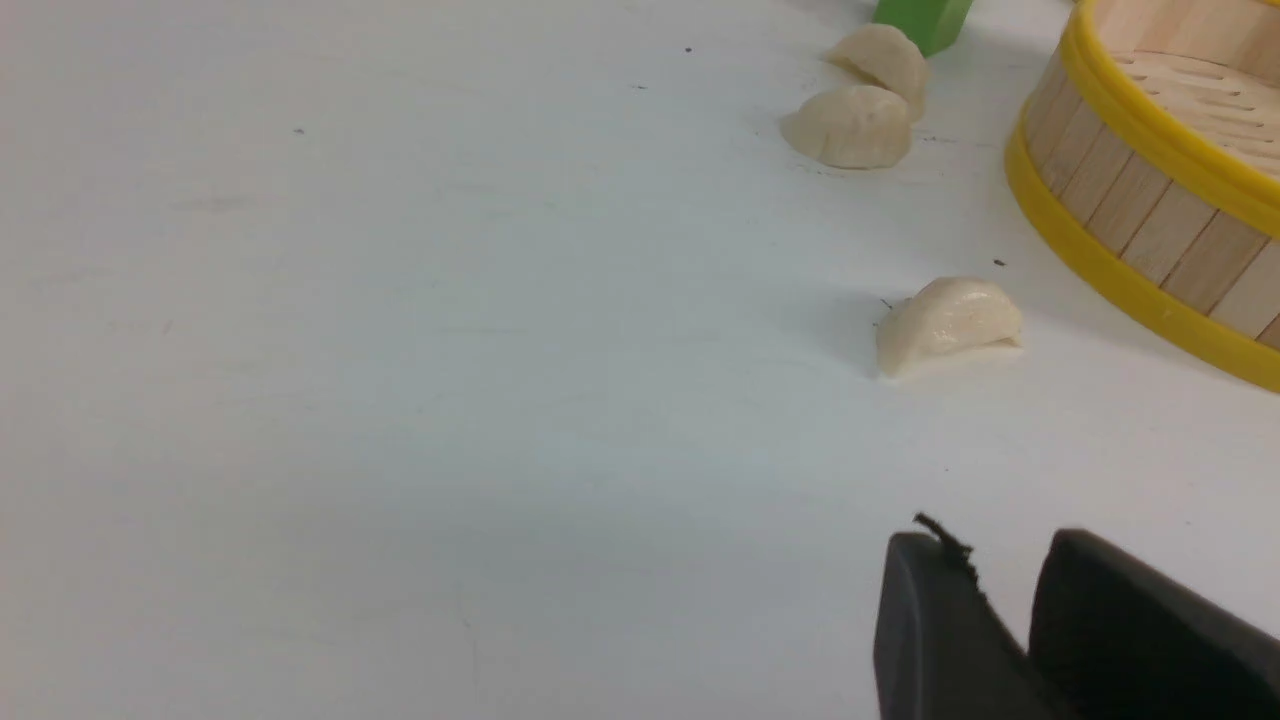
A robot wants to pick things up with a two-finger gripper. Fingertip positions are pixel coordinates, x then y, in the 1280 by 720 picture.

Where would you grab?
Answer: [[913, 285], [978, 361]]

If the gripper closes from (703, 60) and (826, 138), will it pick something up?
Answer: No

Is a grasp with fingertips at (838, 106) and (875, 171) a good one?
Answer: Yes

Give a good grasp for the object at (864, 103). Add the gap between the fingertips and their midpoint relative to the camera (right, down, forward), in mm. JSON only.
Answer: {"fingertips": [[782, 95], [918, 176]], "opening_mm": 74, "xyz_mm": [88, -103, 394]}

